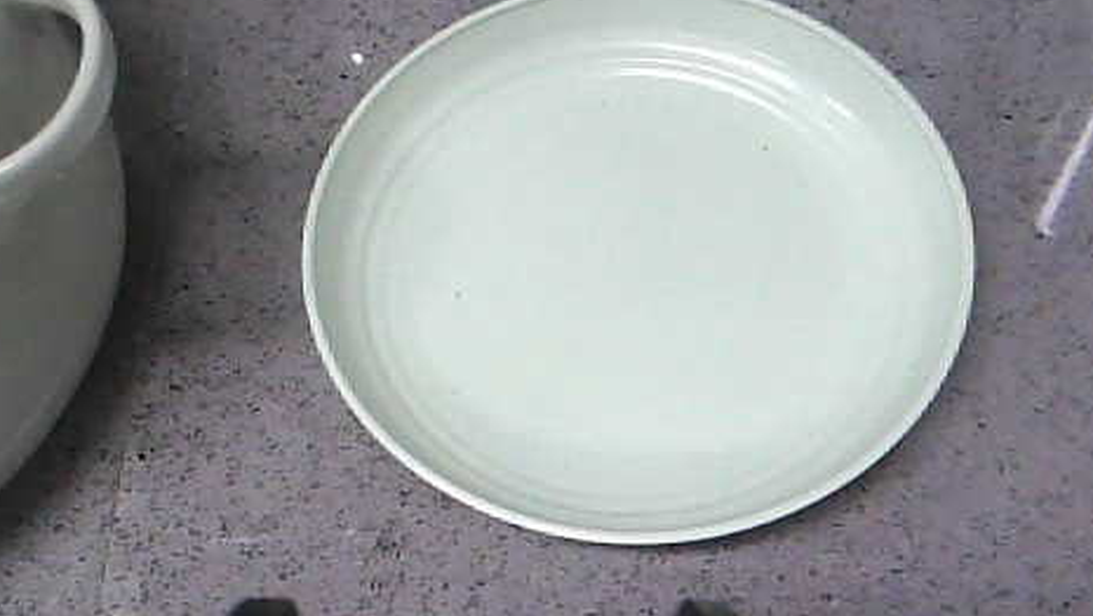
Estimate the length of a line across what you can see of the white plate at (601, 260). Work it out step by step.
Actual size ≈ 19.4 cm
Edges: (304, 260), (971, 260)
Apparent size = 971 − 304 = 667 px
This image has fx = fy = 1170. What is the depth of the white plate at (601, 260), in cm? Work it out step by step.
Depth = focal length × actual size ÷ apparent size = 1170 × 19.4 ÷ 667 = 34.0 cm
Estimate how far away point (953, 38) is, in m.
0.406
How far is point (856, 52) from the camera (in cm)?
36.8
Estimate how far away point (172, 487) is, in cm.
35.4
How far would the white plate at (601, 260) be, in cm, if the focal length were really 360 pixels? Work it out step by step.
Depth = focal length × actual size ÷ apparent size = 360 × 19.4 ÷ 667 = 10.5 cm
